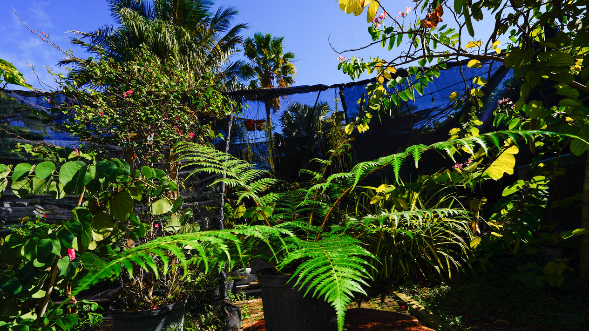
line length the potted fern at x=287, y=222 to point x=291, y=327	32.2 cm
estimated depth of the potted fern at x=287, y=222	112.0 cm
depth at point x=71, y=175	118.0 cm
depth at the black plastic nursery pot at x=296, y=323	104.1 cm
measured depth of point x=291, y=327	104.5 cm
